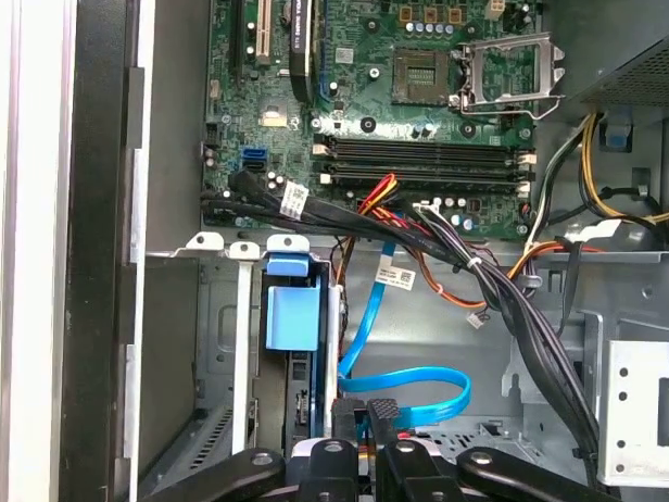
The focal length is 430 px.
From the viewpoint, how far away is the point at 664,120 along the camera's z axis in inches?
12.97

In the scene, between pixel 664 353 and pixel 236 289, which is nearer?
pixel 664 353

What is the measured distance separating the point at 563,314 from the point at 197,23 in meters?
0.298

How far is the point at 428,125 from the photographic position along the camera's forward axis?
0.313 metres

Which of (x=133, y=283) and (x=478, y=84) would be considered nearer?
(x=133, y=283)

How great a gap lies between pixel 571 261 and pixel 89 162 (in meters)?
0.250

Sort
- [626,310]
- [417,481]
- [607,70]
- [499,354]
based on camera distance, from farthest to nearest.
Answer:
1. [499,354]
2. [607,70]
3. [626,310]
4. [417,481]

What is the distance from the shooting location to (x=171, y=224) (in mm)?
243

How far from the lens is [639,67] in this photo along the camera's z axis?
240mm

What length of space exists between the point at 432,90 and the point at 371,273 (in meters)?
0.144

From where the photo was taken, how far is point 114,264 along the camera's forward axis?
161mm

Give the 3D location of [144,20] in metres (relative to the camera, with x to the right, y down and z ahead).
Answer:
(-0.074, -0.091, 0.168)

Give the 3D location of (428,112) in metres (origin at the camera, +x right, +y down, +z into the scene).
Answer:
(0.070, -0.103, 0.322)

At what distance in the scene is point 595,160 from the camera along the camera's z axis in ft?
1.091

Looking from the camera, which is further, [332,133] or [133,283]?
[332,133]

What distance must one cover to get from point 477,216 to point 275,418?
0.213 m

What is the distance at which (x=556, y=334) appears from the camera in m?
0.243

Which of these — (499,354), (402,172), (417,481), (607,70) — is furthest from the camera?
(499,354)

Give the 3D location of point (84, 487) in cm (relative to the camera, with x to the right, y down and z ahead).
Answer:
(-9.4, 8.9, 15.9)

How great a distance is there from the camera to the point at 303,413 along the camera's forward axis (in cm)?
18.3

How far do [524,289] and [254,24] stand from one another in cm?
26.9

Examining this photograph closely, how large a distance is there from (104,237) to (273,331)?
0.074 m

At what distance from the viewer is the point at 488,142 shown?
0.322 m
